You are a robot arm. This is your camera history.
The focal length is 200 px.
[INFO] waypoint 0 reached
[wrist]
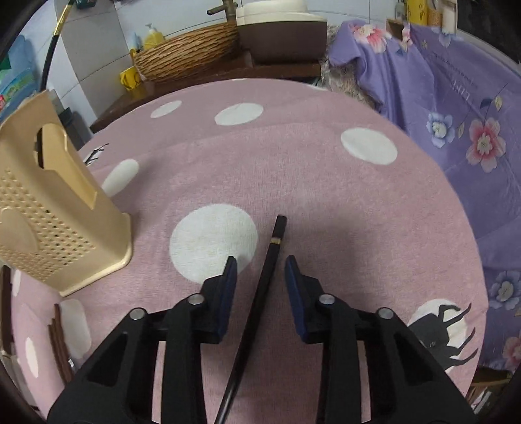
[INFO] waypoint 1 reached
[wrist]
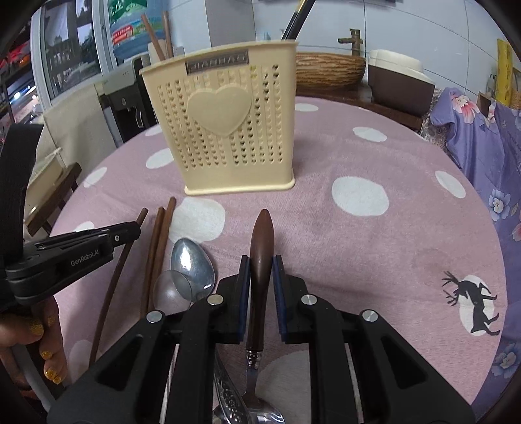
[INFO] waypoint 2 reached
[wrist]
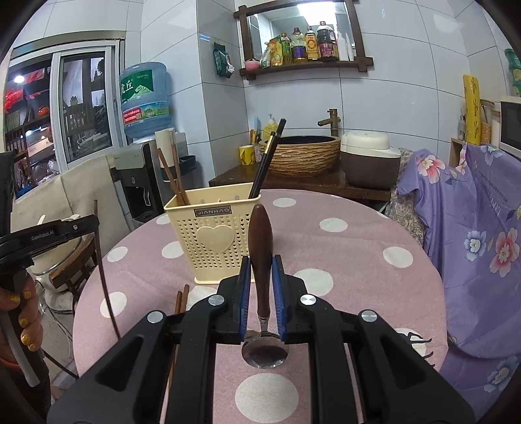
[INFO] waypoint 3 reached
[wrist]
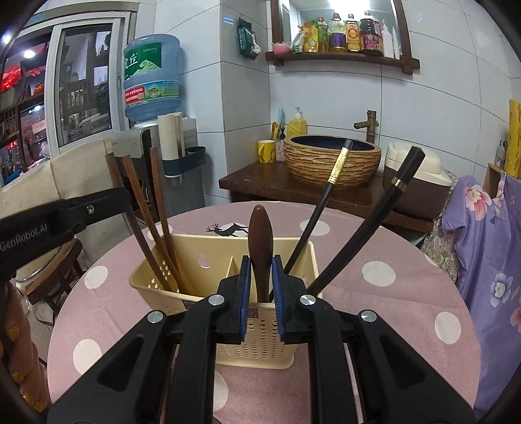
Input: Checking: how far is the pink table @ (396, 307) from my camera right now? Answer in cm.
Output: 23.9
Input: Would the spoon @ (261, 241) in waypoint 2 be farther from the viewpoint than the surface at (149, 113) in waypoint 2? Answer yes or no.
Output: No.
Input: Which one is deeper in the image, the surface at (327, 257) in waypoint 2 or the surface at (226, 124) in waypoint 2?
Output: surface at (226, 124) in waypoint 2
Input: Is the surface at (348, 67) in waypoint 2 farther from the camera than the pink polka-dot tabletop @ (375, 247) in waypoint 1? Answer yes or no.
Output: Yes.
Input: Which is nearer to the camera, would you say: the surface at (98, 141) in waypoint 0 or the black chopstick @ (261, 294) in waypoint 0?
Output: black chopstick @ (261, 294) in waypoint 0
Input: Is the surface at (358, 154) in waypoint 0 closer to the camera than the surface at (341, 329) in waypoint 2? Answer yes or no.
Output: No.
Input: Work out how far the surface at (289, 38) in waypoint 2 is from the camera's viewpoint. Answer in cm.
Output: 79.5
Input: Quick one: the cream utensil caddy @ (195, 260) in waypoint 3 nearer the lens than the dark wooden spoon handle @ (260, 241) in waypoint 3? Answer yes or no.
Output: No.
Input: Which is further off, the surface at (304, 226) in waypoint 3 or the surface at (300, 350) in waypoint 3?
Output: surface at (304, 226) in waypoint 3
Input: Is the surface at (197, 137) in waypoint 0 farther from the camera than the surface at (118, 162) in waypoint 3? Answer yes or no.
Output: No.
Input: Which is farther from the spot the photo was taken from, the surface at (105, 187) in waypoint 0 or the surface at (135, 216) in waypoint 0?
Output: surface at (105, 187) in waypoint 0
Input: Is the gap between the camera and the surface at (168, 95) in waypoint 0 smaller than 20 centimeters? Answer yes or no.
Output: No.
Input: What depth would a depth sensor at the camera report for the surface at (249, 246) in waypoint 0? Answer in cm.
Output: 14.2
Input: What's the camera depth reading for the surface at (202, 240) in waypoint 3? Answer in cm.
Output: 18.0
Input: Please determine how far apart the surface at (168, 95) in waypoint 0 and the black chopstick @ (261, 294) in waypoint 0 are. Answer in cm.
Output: 48.7
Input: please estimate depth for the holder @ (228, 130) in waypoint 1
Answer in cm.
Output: 17.3
